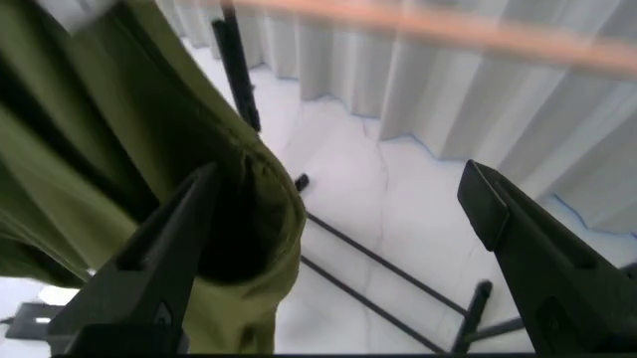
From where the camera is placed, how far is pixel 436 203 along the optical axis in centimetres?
117.3

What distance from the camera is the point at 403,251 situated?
1080 millimetres

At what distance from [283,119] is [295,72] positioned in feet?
0.788

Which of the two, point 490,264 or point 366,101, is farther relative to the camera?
point 366,101

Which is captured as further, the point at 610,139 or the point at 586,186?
the point at 586,186

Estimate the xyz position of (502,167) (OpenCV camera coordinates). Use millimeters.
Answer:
(623, -31, 1073)

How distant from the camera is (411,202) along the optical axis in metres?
1.179

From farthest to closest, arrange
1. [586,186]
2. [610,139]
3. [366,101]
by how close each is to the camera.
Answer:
1. [366,101]
2. [586,186]
3. [610,139]

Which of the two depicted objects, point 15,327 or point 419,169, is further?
point 419,169

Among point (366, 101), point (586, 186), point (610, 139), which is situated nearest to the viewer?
point (610, 139)

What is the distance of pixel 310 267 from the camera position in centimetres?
105.8

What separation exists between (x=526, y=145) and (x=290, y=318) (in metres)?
0.901

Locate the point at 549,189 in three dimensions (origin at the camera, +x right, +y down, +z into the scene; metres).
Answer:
(0.768, 0.041, 1.047)

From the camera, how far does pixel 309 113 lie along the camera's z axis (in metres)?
1.424

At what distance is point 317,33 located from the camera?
1201mm

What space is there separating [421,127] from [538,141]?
1.328ft

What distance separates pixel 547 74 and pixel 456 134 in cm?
34.9

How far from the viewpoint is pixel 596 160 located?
914 mm

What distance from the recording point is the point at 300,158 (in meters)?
1.297

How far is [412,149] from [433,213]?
0.287 meters

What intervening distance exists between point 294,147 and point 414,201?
0.518 meters

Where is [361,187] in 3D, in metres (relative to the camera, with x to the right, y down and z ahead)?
(0.172, 0.039, 1.220)

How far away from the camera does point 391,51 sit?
44.04 inches
